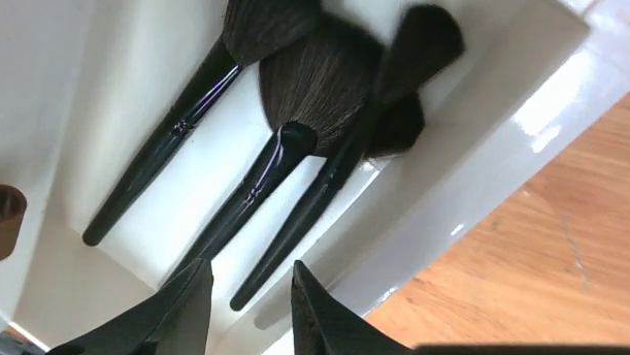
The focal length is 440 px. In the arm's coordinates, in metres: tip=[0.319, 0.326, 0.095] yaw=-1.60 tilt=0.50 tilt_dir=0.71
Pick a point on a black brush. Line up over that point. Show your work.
Black brush: at (274, 3)
Spot straight below the gripper: (300, 194)
Offset right in the image: about -0.010 m
Offset up in the image: about 0.079 m
Image right, in the arm's axes = (cos(yaw), sin(yaw)) = (cos(-1.60), sin(-1.60)) = (-0.029, -1.000)
Image up, in the arm's axes = (-sin(yaw), cos(yaw)) = (1.000, -0.029)
Move = offset right * image right + offset up * image up = -0.010 * (-0.029, -1.000) + 0.079 * (1.000, -0.029) = (0.079, 0.008) m
New position = tip + move = (0.319, 0.326) + (0.079, 0.008) = (0.398, 0.334) m
Distance to move = sqrt(0.079^2 + 0.008^2) = 0.079 m
Lined up before moving (within 0.02 m)? 0.079 >= 0.02, so no
